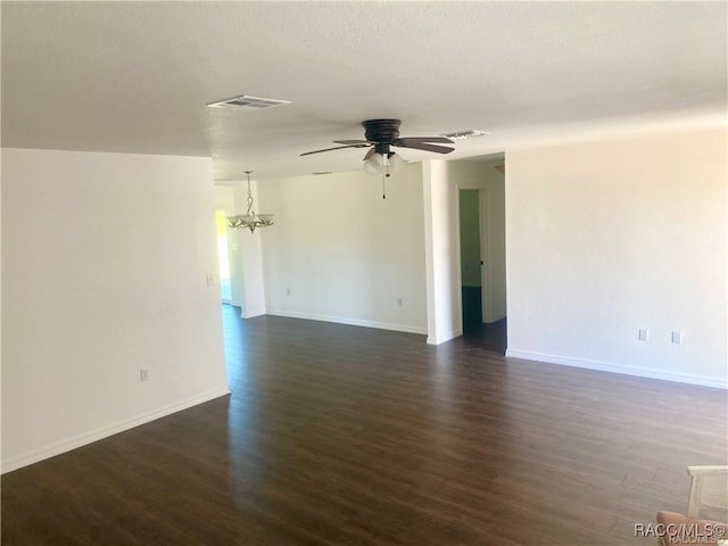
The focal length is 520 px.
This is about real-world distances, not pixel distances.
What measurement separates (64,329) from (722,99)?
4.81 metres

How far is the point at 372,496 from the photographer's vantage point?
3.21 metres

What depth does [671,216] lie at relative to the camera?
4.83 metres

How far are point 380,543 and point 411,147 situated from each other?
7.45ft

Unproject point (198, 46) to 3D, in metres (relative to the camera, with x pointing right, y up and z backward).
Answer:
(-0.54, 0.74, -1.70)

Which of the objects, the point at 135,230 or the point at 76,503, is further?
the point at 135,230

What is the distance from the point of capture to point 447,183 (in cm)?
675

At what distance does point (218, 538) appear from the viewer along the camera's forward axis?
286 cm

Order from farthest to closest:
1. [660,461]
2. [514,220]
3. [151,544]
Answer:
[514,220]
[660,461]
[151,544]

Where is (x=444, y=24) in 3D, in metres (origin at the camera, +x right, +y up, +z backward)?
(0.25, 0.77, -1.61)

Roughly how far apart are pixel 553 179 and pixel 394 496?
12.3ft

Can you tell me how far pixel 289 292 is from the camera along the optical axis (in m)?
9.02

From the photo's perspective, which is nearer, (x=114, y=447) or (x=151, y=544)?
(x=151, y=544)

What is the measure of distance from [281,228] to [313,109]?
626cm

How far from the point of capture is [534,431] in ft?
13.2

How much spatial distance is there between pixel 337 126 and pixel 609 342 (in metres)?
3.72

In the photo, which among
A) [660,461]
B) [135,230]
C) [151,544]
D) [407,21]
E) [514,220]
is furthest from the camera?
[514,220]

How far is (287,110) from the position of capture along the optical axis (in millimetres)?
2764

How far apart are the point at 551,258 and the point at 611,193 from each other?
2.92ft

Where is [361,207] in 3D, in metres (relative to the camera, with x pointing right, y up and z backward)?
(-0.04, 0.99, -7.83)

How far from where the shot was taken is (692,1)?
1520 millimetres

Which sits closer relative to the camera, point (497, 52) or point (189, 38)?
point (189, 38)

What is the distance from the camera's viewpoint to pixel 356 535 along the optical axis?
283cm
